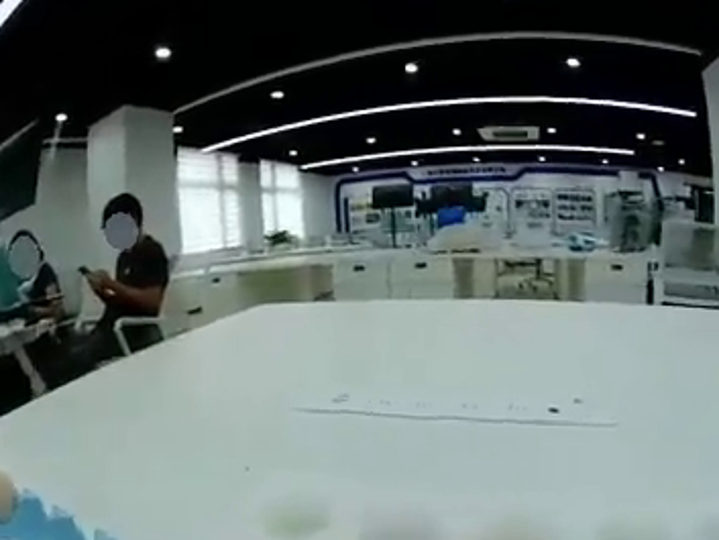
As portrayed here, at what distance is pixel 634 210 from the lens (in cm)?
281.9

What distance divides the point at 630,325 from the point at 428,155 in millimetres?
5745

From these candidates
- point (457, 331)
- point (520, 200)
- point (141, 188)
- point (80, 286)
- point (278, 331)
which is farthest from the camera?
point (520, 200)

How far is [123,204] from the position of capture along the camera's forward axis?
2068 mm

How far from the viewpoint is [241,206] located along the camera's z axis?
248.83 inches

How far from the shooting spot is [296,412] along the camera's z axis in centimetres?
39.1

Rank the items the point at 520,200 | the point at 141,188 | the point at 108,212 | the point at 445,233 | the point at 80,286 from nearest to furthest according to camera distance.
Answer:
the point at 108,212
the point at 80,286
the point at 445,233
the point at 141,188
the point at 520,200

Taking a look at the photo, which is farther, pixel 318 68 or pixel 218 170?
pixel 218 170

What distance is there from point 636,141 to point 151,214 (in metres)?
6.24

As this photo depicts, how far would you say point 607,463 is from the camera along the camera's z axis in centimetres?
23.9

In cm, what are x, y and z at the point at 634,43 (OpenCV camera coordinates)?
(232.4, -227.0, 297.4)

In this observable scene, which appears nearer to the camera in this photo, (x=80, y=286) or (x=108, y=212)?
(x=108, y=212)

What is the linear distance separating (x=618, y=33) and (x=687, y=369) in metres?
3.92

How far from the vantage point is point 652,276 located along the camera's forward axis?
7.284 feet

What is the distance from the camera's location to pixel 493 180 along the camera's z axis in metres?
5.84

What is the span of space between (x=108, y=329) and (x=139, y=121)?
307.2 centimetres

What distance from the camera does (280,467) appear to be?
0.29 m

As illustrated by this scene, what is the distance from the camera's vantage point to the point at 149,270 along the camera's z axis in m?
2.06

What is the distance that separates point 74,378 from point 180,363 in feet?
5.28

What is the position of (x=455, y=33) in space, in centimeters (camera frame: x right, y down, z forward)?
(78.9, -227.9, 355.7)

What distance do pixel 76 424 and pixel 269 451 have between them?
276mm

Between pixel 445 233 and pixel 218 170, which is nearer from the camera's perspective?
pixel 445 233

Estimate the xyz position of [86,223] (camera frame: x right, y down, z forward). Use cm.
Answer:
(-334.5, -77.6, 454.9)
